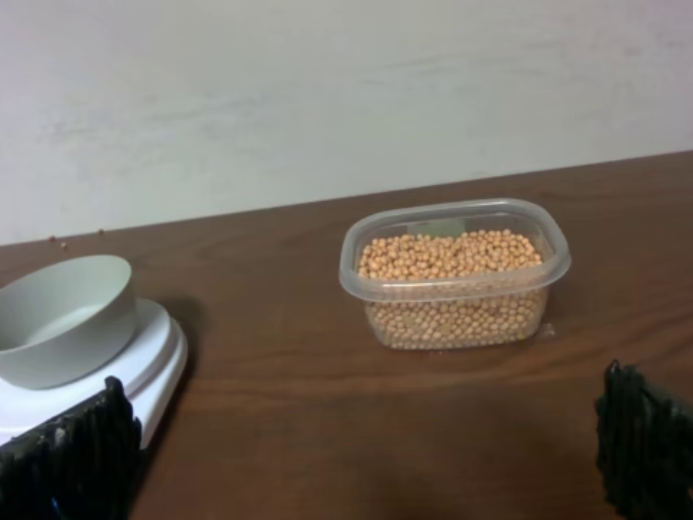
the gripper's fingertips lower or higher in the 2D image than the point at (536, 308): lower
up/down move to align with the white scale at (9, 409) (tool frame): down by 15.5 centimeters
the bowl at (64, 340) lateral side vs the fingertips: left
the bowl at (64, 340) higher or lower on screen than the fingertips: higher
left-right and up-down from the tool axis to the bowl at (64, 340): left by 19.0 centimeters, then down by 10.2 centimeters
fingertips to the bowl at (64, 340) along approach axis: 17.8 centimeters
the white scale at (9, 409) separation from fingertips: 33.3 centimeters
